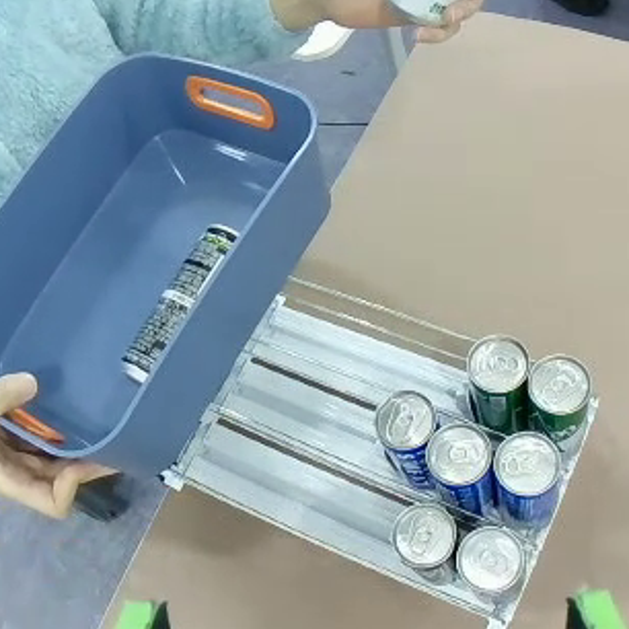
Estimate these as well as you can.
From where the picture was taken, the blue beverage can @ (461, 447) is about 57 centimeters away.
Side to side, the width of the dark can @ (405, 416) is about 4 centimeters.
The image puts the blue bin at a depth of 59 centimeters.
